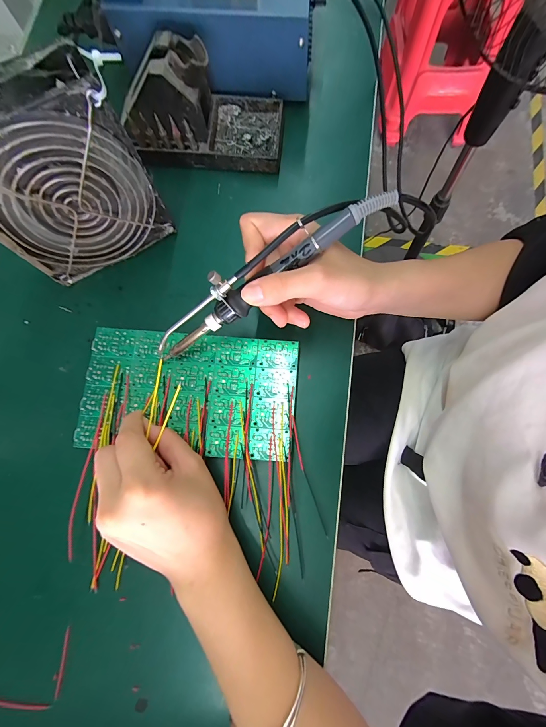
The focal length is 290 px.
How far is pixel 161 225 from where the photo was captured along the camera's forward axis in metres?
0.302

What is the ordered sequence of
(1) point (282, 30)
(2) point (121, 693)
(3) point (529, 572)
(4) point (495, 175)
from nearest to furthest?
(3) point (529, 572), (2) point (121, 693), (1) point (282, 30), (4) point (495, 175)

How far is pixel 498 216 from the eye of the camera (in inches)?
46.64

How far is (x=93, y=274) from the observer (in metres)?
0.306

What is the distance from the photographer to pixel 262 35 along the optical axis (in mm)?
301

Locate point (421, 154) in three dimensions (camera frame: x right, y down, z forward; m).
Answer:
(0.673, -0.904, 1.361)

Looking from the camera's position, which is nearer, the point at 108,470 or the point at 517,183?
the point at 108,470

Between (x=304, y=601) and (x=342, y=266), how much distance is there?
0.846 ft

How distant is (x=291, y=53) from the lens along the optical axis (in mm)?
310

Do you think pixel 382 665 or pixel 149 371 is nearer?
pixel 149 371

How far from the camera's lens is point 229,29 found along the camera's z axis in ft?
0.991

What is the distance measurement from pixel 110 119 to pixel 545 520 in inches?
14.92

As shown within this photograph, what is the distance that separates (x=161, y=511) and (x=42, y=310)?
0.235m

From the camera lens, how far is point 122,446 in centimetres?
19.1

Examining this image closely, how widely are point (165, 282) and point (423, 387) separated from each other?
314 mm

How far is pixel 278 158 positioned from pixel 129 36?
16.7cm

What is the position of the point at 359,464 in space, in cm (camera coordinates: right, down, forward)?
(11.7, 14.0, 36.7)

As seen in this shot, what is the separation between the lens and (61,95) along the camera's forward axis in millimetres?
201

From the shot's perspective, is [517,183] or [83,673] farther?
[517,183]

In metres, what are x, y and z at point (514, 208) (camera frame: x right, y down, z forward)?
(1.002, -0.617, 1.196)

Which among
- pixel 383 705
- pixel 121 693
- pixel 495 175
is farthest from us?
pixel 495 175

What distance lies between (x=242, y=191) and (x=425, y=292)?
0.211 m

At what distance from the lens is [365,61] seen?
364mm
